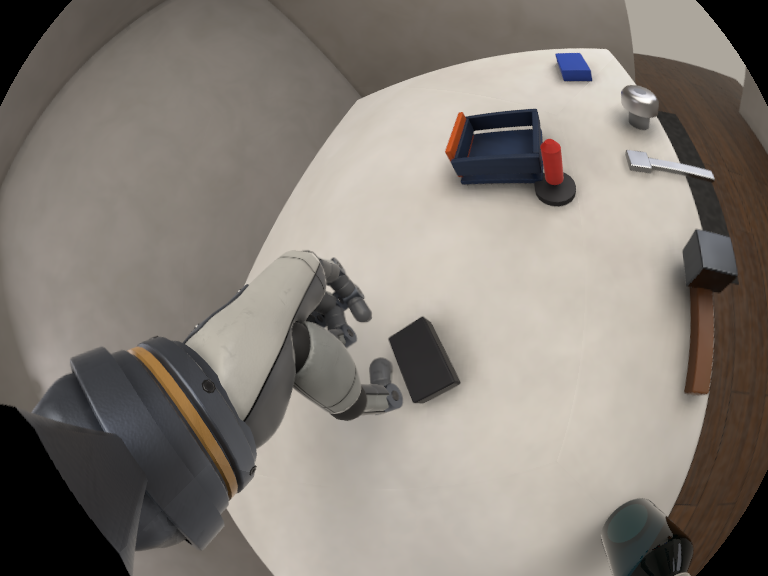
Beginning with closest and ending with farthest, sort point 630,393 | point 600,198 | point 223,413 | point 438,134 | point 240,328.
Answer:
1. point 223,413
2. point 240,328
3. point 630,393
4. point 600,198
5. point 438,134

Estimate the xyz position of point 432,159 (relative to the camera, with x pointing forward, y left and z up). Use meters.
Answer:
(0.376, -0.079, 0.209)

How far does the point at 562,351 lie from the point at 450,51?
7.281 ft

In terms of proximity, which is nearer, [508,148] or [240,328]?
[240,328]

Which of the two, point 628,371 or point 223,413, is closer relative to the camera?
point 223,413

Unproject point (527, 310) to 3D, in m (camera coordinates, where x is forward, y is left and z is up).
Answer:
(0.214, -0.135, -0.021)

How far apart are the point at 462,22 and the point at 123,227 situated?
254.5cm

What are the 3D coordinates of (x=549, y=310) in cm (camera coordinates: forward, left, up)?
(20.1, -15.2, -2.1)

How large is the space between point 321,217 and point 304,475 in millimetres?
451

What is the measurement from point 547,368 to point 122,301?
1.816 meters

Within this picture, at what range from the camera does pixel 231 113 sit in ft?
4.054

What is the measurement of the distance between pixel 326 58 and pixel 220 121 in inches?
48.81

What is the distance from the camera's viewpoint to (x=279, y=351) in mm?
79

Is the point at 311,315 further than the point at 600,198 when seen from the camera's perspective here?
No

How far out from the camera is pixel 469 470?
18.1 cm

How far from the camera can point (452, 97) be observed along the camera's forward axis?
432 millimetres

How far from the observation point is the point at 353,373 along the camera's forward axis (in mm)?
109

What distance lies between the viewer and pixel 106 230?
0.794m

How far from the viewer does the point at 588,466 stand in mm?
124

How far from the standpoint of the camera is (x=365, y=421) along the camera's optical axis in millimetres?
260

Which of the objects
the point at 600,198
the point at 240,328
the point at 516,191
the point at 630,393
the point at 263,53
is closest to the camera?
the point at 240,328

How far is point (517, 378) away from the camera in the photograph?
0.641 ft

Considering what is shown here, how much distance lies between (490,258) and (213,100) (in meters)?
1.935
